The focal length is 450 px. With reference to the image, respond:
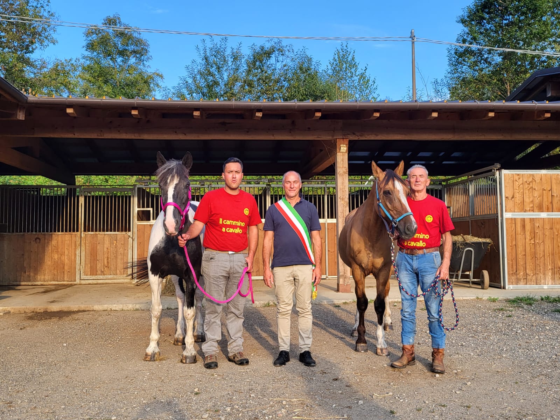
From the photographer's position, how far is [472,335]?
210 inches

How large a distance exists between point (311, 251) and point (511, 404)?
200cm

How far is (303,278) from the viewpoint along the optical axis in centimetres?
426

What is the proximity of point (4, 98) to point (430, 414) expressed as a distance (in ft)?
23.3

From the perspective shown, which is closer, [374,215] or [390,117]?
[374,215]

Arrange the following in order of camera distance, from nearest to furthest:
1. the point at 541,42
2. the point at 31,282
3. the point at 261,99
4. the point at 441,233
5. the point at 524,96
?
the point at 441,233 < the point at 31,282 < the point at 524,96 < the point at 541,42 < the point at 261,99

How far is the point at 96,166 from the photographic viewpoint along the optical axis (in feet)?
38.6

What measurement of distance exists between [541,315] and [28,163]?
934cm

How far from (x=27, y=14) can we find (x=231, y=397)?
2584 centimetres

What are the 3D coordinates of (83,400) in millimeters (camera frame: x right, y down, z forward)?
(-1452, 1413, 3340)

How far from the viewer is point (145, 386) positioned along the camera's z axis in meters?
3.62

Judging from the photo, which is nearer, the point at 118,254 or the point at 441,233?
the point at 441,233

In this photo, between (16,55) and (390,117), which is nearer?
(390,117)

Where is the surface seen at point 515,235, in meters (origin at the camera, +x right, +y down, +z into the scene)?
(4.60, 0.49, 8.84)

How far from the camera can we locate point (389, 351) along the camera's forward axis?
4695 mm

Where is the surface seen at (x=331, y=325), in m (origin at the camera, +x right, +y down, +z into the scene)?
(0.70, 1.55, 6.08)

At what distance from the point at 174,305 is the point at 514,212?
6667 mm

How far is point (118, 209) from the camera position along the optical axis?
11.7 meters

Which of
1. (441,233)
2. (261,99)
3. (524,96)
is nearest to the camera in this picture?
(441,233)

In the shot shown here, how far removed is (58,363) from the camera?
4.40m

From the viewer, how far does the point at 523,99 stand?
12.8m

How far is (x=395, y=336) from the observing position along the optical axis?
539cm

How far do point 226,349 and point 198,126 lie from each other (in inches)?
181
